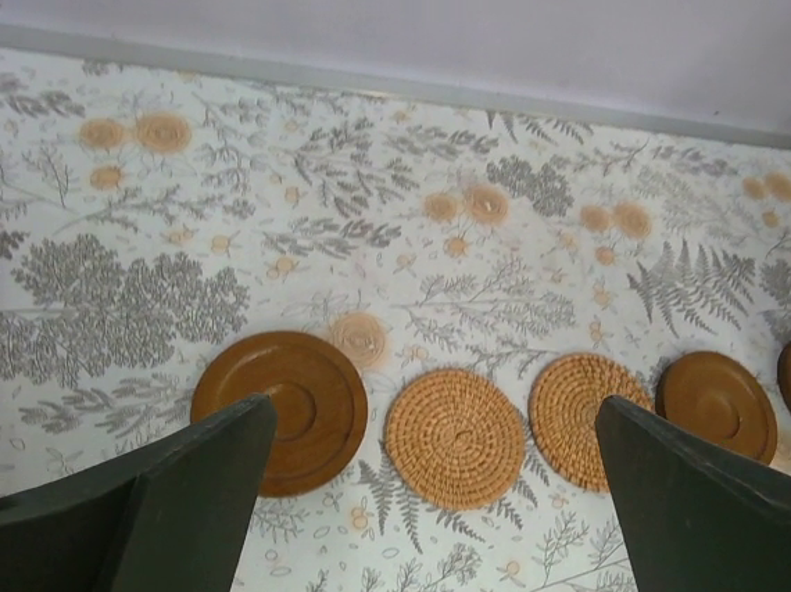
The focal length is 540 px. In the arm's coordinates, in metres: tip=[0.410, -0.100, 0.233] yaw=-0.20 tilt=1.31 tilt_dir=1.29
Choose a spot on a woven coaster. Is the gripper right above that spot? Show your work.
Woven coaster: at (454, 436)
Going straight down, the gripper lands at: (341, 508)
Error right in the picture ≈ 0.071 m
Error up in the picture ≈ 0.050 m
Picture right, in the arm's axes = (cos(yaw), sin(yaw)) = (cos(-0.20), sin(-0.20)) = (0.980, -0.199)
Picture up, in the arm's axes = (-sin(yaw), cos(yaw)) = (0.199, 0.980)
Move = error right × picture right + error up × picture up = 0.071 × (0.980, -0.199) + 0.050 × (0.199, 0.980) = (0.080, 0.035) m
Goal = tip + move = (0.410, -0.100) + (0.080, 0.035) = (0.490, -0.065) m
Distance to move = √(0.080² + 0.035²) = 0.087 m
Lined up (within 0.02 m)? 0.087 ≥ 0.02, so no
